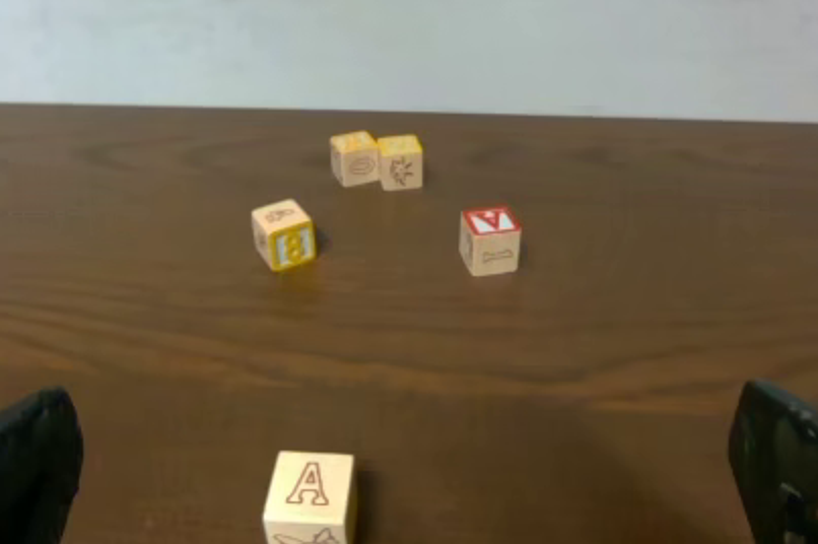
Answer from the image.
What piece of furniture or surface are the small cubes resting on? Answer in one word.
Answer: Table
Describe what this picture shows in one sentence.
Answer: Five wooden toy blocks with letters and pictures on them are spread out on a dark brown wood-grain surface, with dark gripper fingers at the left and right edges.
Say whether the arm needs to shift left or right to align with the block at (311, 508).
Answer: From what I can see, left.
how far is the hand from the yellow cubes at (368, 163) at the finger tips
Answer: Around 396 millimeters, I'd say.
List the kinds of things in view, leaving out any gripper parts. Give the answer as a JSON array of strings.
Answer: ["toy blocks", "wooden table", "wall"]
